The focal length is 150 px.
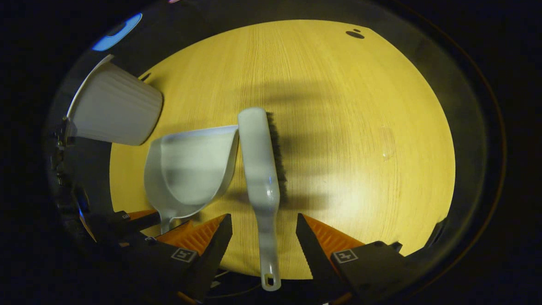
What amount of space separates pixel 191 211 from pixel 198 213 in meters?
0.02

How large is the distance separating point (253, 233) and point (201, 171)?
0.14 meters

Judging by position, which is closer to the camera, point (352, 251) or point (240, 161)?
point (352, 251)

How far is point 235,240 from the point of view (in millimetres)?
196

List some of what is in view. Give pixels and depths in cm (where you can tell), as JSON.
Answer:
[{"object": "dustpan", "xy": [191, 170], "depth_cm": 23.4}, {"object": "garbage bin", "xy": [112, 108]}]

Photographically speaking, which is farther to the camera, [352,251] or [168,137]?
[168,137]

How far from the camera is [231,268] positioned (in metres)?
0.19

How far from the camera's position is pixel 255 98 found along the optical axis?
0.23 metres

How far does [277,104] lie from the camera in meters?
0.22

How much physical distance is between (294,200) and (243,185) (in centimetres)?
8.0

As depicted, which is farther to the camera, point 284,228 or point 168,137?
point 168,137

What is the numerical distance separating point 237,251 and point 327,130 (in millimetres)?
264

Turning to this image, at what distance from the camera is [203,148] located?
0.24 metres

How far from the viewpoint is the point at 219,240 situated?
94mm

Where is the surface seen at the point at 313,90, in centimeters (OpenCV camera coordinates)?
(7.0, -11.4, 21.4)

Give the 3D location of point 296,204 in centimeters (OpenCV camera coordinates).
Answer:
(3.6, 8.1, 18.9)

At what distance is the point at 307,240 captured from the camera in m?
0.10

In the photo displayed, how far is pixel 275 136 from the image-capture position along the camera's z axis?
0.21 m
